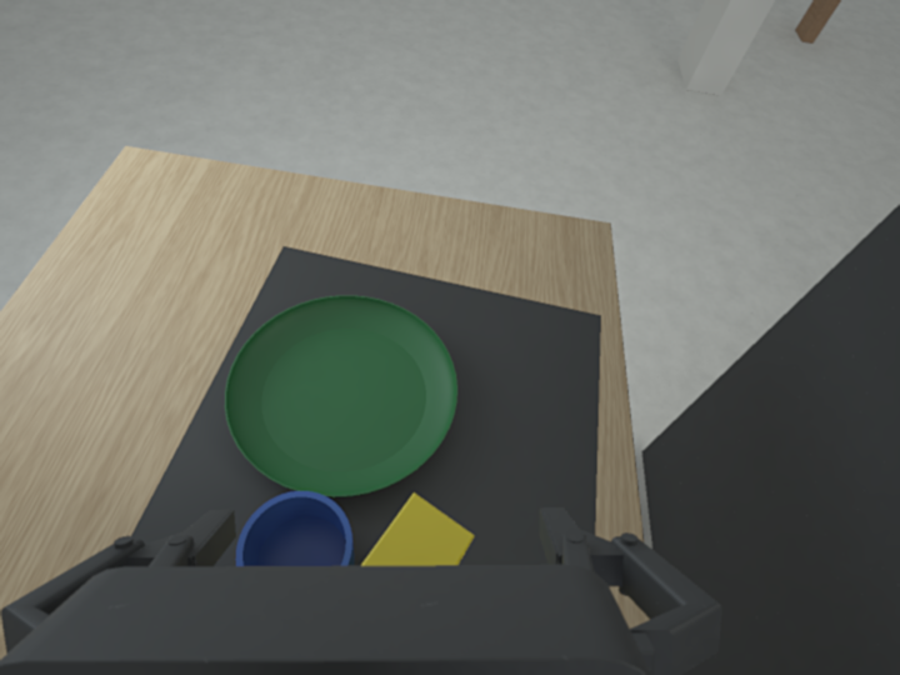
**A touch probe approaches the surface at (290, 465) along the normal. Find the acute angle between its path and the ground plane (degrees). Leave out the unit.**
68

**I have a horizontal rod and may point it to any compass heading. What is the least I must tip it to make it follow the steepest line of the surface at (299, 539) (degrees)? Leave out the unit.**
0

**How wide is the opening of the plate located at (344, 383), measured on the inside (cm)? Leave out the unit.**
20

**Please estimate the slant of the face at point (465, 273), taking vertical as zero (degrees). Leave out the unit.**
90

